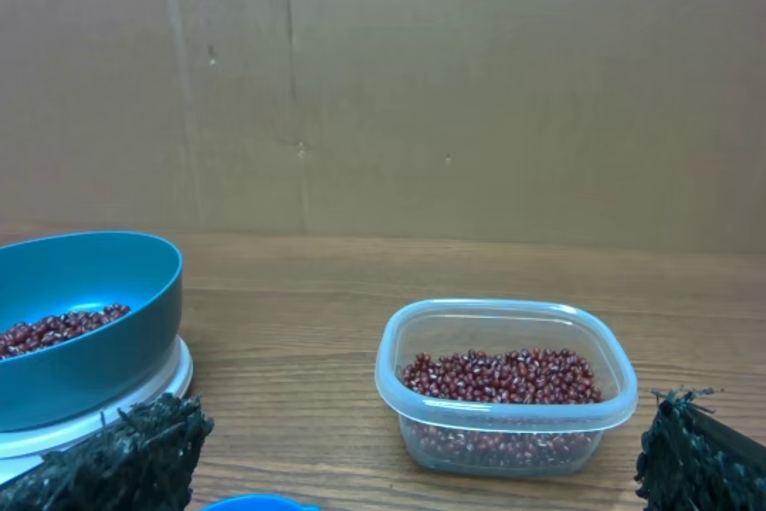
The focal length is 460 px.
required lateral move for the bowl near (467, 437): Right
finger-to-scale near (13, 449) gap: 299 mm
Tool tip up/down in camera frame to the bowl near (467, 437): Down
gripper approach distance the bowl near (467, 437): 124 mm
